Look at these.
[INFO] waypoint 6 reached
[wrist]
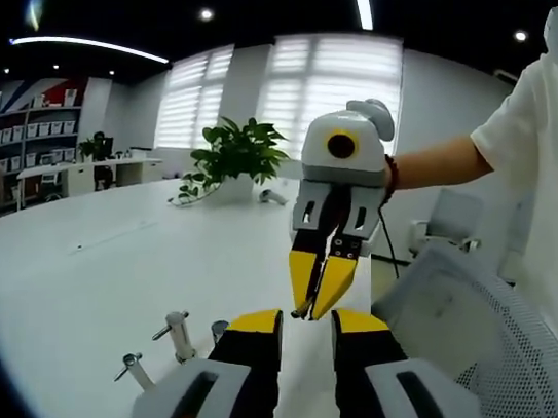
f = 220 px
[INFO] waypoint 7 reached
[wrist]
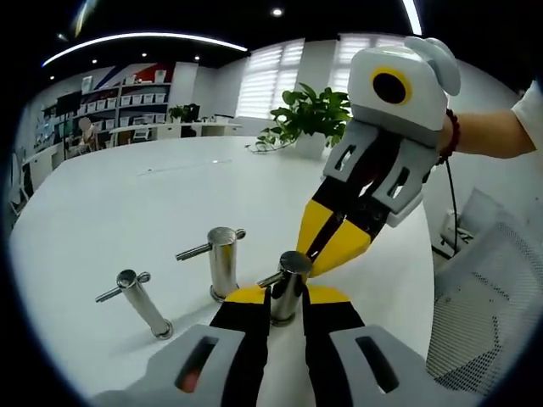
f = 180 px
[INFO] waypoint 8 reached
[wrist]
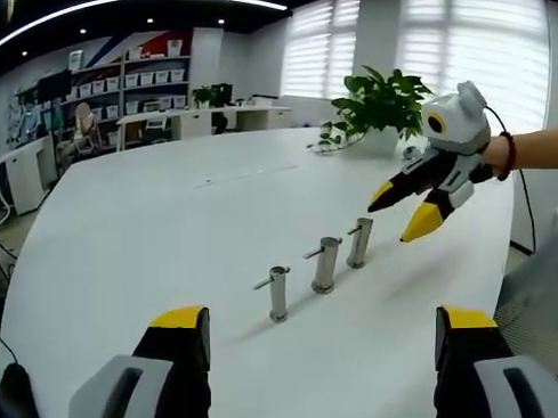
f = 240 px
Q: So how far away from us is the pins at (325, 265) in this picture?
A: 0.25 metres.
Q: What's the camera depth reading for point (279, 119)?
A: 3.32 metres.
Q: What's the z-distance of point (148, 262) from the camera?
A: 0.29 metres.
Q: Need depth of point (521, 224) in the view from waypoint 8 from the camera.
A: 1.37 metres.
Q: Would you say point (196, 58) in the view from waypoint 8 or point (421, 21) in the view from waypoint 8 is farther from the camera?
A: Point (196, 58) in the view from waypoint 8.
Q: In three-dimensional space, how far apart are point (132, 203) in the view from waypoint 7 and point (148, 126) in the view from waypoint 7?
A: 3.09 metres.
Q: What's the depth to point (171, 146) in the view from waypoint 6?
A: 3.55 metres.
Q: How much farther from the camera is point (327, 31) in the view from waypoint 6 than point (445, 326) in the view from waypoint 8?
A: 2.06 metres.
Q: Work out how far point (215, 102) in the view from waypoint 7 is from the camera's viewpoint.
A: 4.35 metres.
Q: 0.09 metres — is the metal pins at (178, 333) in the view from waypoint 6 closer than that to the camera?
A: No.
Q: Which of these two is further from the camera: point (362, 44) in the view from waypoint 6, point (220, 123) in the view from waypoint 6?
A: Point (220, 123) in the view from waypoint 6.
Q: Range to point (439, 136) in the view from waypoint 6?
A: 1.80 metres.
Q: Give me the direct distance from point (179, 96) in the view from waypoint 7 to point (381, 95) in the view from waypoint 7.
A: 5.56 metres.
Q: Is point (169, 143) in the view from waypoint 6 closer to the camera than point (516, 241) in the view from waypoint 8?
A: No.
